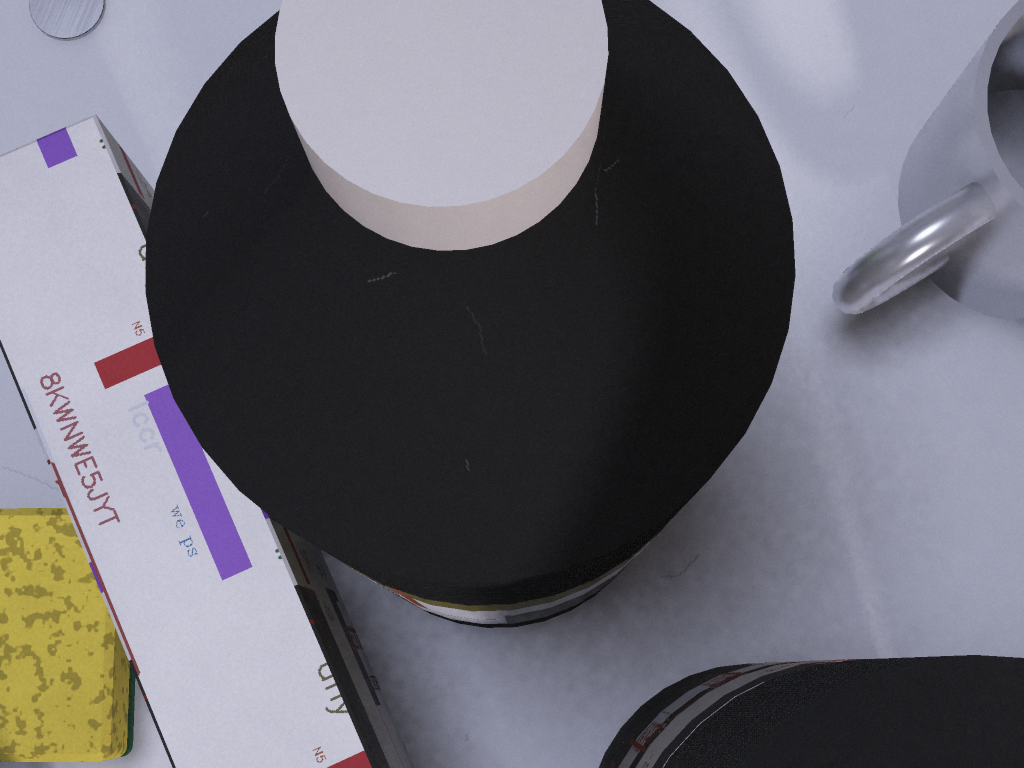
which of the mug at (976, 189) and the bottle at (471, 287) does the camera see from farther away The mug.
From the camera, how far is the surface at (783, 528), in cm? 45.6 cm.
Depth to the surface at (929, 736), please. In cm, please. 20.5 cm.
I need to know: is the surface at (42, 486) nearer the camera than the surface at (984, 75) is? No.
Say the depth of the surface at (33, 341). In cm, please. 37.2 cm.
